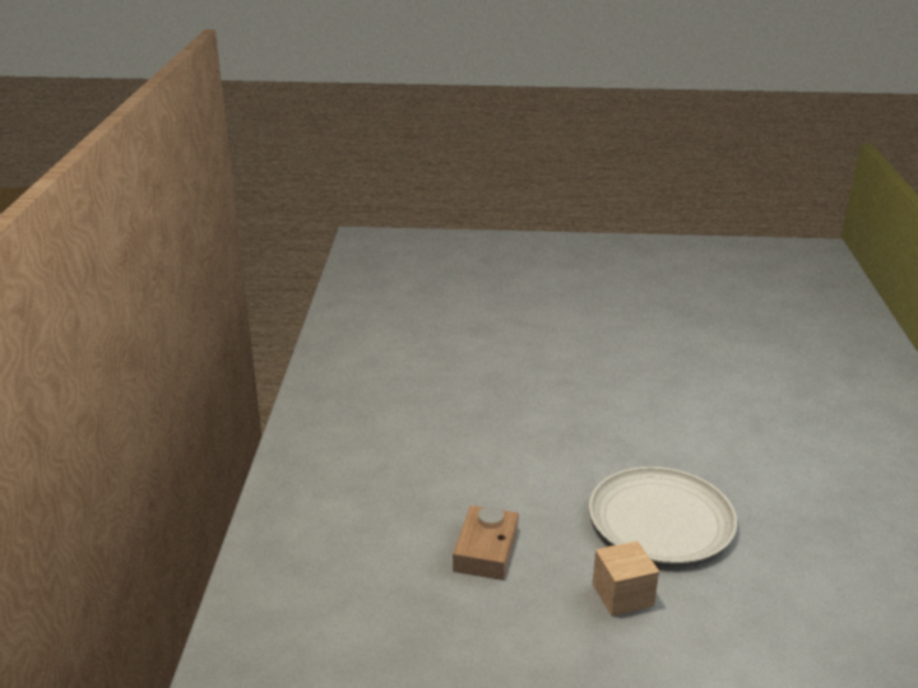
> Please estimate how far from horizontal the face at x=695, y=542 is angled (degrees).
0
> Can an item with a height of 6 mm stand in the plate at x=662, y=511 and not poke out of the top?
Yes
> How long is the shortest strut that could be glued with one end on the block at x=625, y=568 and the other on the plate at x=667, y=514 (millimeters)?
15
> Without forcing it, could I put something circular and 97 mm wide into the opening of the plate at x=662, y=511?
Yes
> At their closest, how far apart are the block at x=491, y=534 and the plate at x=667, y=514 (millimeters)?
87
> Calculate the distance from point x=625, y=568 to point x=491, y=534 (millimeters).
163
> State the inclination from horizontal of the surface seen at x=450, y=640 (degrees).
0
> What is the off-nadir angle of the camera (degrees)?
59
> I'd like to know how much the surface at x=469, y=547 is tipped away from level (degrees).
0
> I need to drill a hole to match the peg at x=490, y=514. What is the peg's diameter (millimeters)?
29
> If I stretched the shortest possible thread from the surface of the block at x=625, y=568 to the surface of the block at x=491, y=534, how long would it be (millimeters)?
97
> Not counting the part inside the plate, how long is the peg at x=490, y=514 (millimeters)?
9
